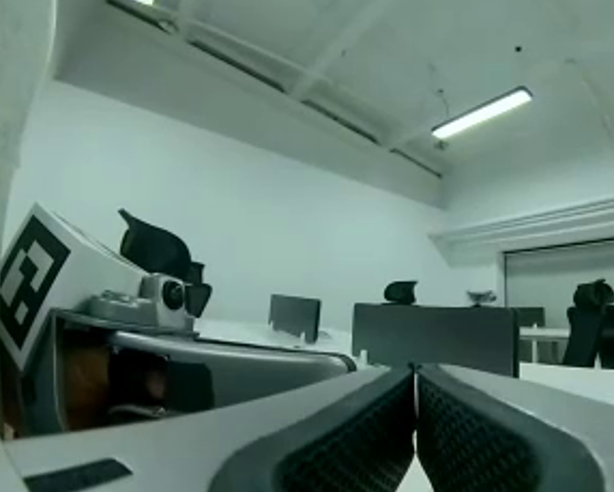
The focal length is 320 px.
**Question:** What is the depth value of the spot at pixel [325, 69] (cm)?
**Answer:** 346.2 cm.

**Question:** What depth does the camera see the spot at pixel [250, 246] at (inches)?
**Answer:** 134.2 in.

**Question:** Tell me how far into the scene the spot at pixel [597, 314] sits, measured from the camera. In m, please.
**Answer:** 1.196 m.

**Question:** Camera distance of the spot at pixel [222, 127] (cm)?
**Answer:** 345.0 cm.

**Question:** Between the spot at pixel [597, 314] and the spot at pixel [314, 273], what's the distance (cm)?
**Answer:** 279.8 cm.

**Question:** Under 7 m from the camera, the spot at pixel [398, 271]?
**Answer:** Yes.

